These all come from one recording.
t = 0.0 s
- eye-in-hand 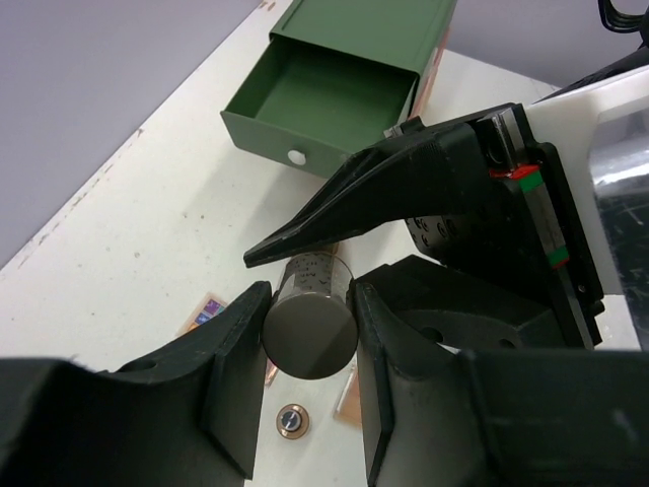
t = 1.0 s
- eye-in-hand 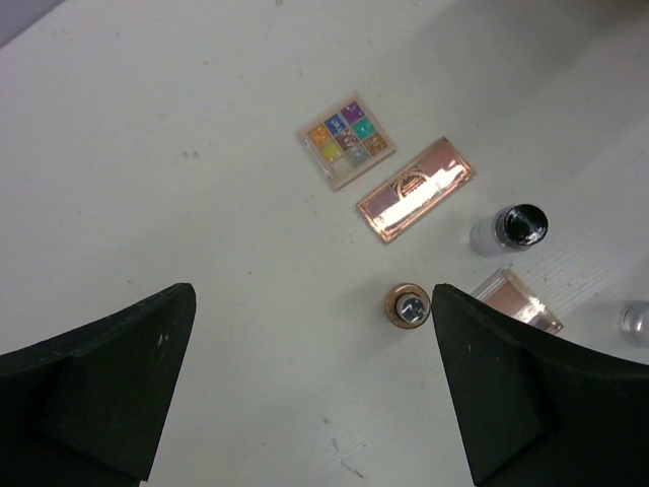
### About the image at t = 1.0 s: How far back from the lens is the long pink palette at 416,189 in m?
About 0.366 meters

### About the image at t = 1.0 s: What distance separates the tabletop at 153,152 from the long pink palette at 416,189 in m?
About 0.267 meters

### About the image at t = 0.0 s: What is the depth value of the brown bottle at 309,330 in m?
About 0.127 meters

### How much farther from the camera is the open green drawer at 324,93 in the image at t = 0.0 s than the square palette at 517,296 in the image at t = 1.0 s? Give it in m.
0.160 meters

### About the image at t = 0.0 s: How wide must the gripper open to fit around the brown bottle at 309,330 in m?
About 0.027 meters

